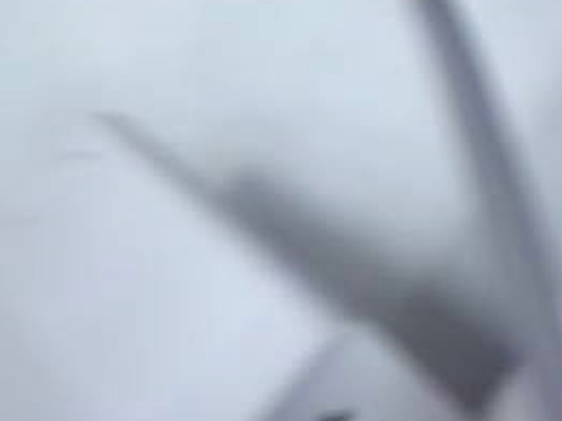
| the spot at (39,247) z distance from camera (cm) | 19.0 |
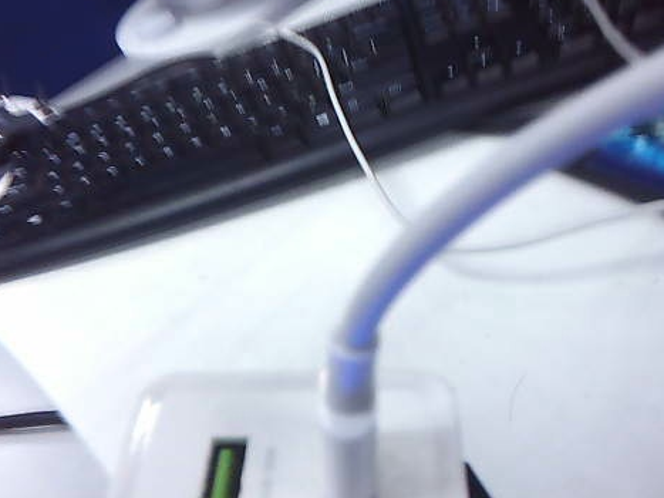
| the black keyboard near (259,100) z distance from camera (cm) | 40.9 |
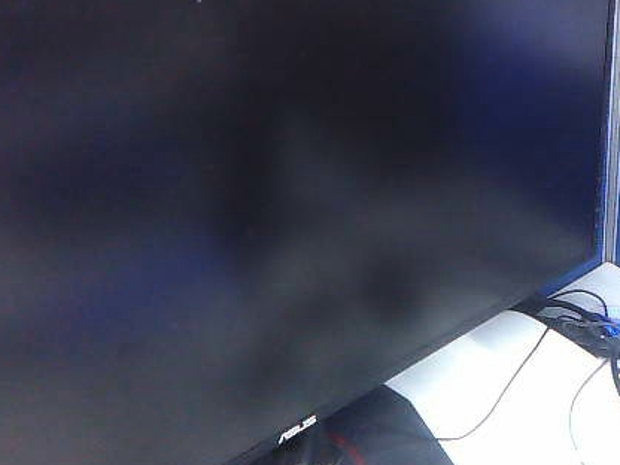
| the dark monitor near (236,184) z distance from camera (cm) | 38.1 |
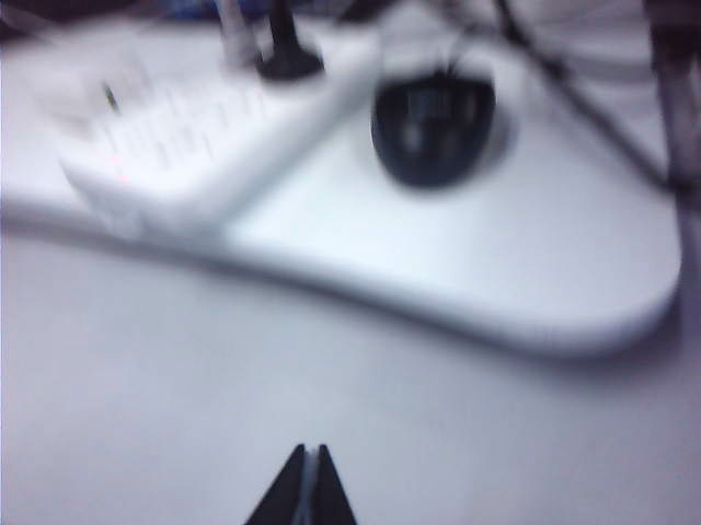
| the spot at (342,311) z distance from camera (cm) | 25.3 |
